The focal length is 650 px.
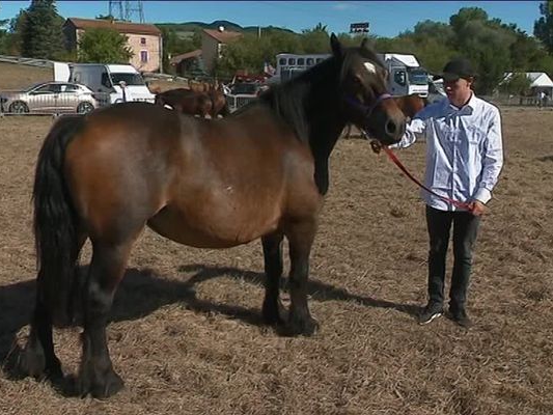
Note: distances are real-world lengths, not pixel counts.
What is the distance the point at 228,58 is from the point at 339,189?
206 feet

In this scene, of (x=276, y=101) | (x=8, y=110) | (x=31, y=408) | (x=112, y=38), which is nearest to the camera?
(x=31, y=408)

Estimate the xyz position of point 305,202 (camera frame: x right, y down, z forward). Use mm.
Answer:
(202, -33, 4509)

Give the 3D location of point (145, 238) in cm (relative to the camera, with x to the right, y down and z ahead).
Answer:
(-154, 36, 761)

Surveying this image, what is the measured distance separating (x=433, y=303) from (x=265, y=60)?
65999mm

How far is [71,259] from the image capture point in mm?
3837

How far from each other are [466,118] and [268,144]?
162 cm

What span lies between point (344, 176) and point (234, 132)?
7751 millimetres

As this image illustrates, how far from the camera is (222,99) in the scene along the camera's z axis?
1937 centimetres

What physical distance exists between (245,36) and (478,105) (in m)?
73.6

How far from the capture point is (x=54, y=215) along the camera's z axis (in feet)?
12.2

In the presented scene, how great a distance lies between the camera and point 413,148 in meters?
16.7

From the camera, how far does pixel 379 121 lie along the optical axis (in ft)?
14.0

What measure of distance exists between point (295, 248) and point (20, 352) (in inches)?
78.8

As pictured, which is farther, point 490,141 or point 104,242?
point 490,141

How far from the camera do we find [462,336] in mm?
4930

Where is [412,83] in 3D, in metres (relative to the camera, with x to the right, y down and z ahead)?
(6.27, -5.72, 29.96)

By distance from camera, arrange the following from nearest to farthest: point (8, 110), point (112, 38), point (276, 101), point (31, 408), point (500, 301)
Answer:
point (31, 408)
point (276, 101)
point (500, 301)
point (8, 110)
point (112, 38)

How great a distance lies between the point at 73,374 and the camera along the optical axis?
13.5 ft

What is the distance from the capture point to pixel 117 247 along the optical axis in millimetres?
3723

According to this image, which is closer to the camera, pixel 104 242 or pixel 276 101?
pixel 104 242

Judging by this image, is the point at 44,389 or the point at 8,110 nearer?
the point at 44,389

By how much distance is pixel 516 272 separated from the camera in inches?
252
